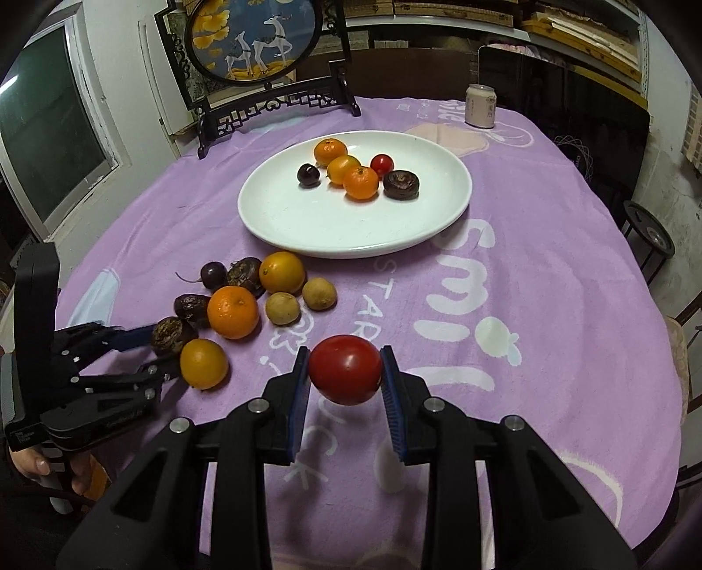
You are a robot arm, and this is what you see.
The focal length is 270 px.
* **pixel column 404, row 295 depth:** 0.208 metres
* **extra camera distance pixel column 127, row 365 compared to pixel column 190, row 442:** 0.133 metres
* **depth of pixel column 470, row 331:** 0.178 metres
